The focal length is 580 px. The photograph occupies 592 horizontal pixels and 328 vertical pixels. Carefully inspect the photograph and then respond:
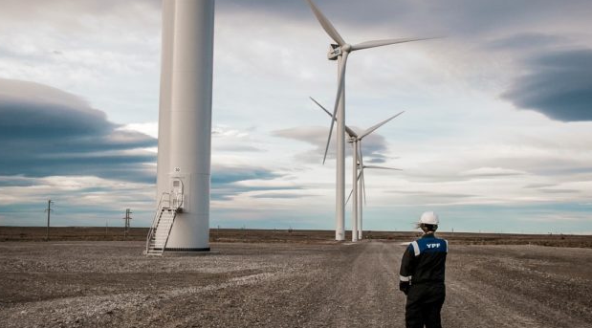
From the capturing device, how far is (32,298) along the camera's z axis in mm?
18462

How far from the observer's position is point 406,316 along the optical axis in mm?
9223

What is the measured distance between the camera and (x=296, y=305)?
56.9 ft

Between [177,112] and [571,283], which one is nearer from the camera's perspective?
[571,283]

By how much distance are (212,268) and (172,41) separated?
795 inches

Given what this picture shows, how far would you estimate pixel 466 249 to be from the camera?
225 feet

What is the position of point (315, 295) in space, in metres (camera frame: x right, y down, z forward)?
(0.65, 4.48, 19.94)

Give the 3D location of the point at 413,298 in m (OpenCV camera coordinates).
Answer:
(1.85, 2.12, 9.17)

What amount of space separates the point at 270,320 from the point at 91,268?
19.6m

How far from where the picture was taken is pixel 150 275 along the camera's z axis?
27.0 meters

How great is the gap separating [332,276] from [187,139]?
753 inches

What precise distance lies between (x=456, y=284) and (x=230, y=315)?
12.4 meters

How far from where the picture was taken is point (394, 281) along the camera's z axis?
24.9 meters

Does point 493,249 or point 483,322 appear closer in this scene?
point 483,322

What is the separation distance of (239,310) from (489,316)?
268 inches

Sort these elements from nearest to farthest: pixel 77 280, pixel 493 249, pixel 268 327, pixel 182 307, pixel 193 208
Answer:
pixel 268 327 → pixel 182 307 → pixel 77 280 → pixel 193 208 → pixel 493 249

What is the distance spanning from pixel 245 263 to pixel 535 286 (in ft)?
56.9

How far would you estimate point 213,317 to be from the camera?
49.5 feet

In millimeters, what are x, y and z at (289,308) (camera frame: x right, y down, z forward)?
(-193, 4147, 16765)

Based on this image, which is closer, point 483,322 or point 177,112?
point 483,322

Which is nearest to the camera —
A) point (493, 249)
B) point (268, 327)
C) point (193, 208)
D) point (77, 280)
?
point (268, 327)

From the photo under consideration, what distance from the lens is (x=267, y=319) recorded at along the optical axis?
582 inches

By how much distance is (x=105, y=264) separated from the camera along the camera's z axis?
34.0 metres
